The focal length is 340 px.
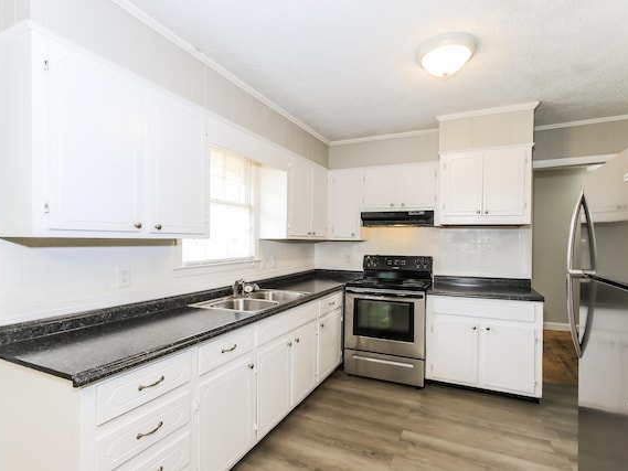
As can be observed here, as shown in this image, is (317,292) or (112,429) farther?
(317,292)

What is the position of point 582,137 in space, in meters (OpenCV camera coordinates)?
(2.62, -0.96, 3.19)

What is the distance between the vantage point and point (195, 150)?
2077 mm

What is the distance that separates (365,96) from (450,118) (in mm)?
961

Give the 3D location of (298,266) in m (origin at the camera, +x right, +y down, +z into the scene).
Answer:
(-0.18, 0.36, 3.94)

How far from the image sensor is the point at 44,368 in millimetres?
1233

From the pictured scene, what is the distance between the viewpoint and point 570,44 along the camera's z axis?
1964mm

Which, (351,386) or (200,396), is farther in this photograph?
(351,386)

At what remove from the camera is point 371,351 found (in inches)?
131

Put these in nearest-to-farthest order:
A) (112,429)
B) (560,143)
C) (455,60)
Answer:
(112,429) → (455,60) → (560,143)

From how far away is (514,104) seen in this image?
284 centimetres

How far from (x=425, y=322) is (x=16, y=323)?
116 inches

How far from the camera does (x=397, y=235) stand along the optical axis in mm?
3892

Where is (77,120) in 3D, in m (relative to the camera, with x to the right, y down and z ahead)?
(-1.00, -0.49, 1.46)

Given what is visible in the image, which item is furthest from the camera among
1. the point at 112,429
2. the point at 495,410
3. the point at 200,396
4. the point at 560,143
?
the point at 560,143

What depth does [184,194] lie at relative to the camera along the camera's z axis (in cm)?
200

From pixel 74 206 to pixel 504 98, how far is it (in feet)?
10.1

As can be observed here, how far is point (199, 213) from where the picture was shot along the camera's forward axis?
2112 millimetres

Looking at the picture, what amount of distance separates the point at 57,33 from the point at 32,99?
0.34 m

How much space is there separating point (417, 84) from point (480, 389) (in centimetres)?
272

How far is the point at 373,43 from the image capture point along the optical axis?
6.62ft

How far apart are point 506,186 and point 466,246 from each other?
2.70 ft
